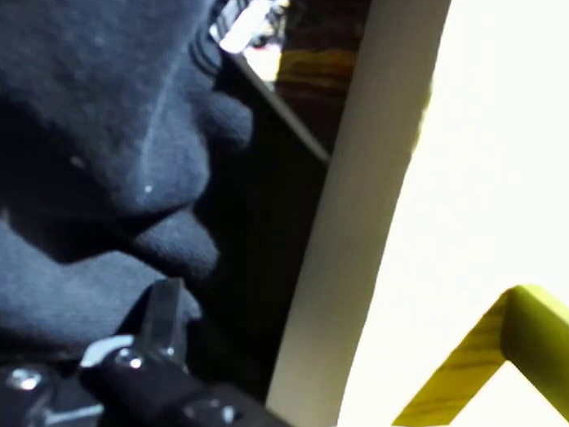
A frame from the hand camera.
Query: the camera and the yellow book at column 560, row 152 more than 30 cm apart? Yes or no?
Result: No.
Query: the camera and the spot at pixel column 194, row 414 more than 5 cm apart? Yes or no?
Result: Yes.
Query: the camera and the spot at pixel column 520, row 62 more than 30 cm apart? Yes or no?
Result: No.
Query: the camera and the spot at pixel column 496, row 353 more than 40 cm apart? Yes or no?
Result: No.
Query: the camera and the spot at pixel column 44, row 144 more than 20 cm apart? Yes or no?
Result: No.
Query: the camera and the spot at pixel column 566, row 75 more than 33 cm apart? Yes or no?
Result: No.
